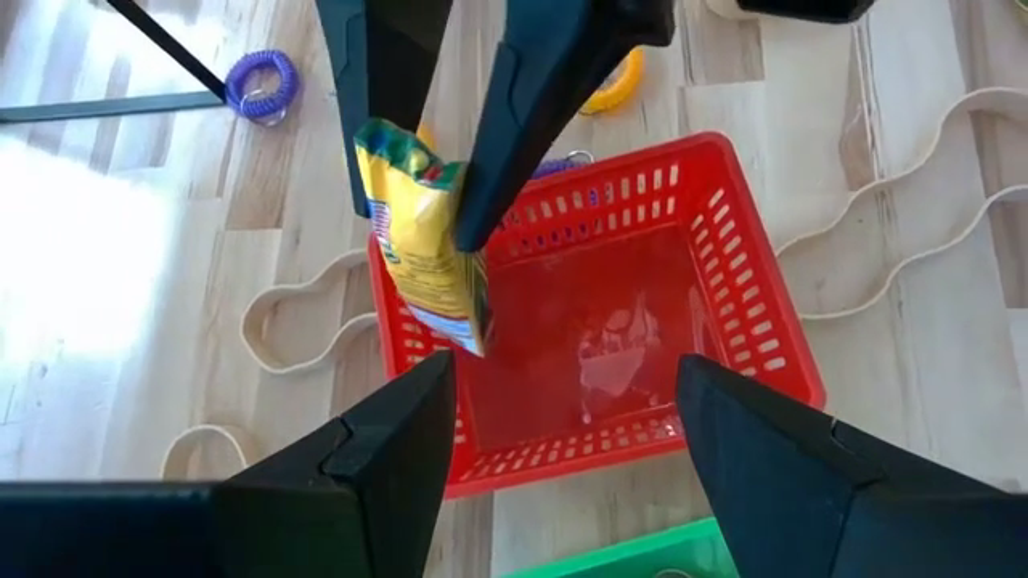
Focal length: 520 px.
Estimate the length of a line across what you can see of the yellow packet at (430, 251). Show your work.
Physical size ≈ 6.2 cm
Edges: (404, 130), (450, 337)
Size in the image = sqrt((450 - 404)^2 + (337 - 130)^2) = 212 px
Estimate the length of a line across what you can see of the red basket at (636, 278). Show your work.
Physical size ≈ 11.2 cm
Edges: (560, 175), (639, 456)
Size in the image = sqrt((639 - 560)^2 + (456 - 175)^2) = 292 px
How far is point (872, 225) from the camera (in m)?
0.24
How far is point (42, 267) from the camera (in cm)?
32.5
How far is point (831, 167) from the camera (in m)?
0.25
